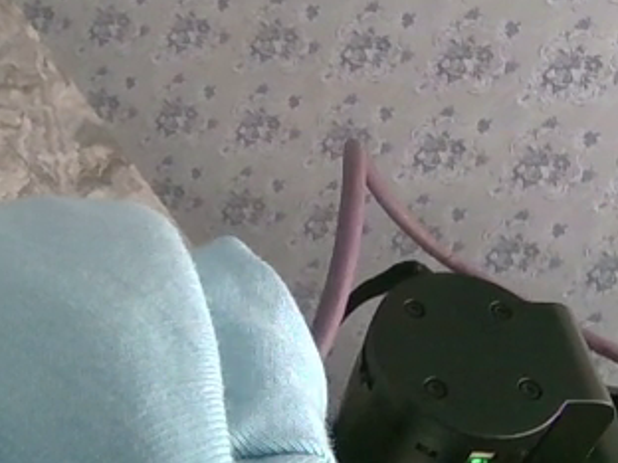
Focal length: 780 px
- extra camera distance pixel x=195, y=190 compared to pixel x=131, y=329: 73.1 cm
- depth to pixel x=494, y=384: 22.7 cm
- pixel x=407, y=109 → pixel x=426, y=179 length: 6.7 cm
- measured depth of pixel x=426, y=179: 74.2 cm
